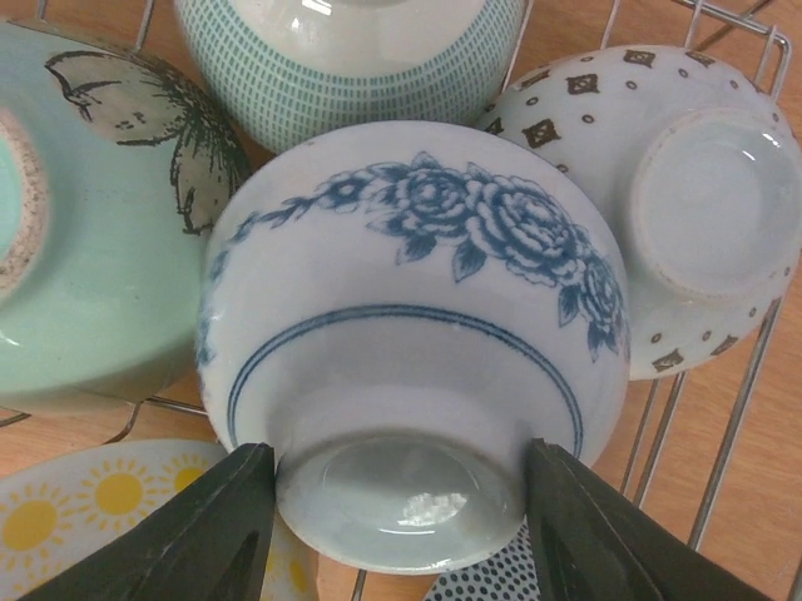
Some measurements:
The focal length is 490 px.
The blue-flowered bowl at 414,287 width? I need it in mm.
95
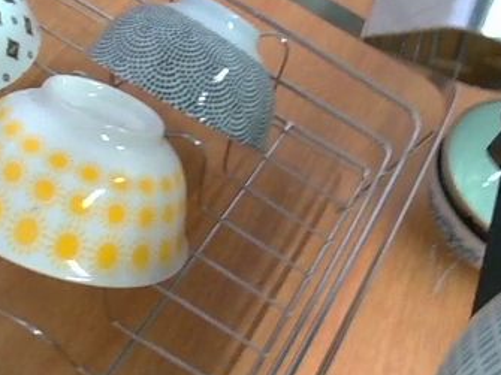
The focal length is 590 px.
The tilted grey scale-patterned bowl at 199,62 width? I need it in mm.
89
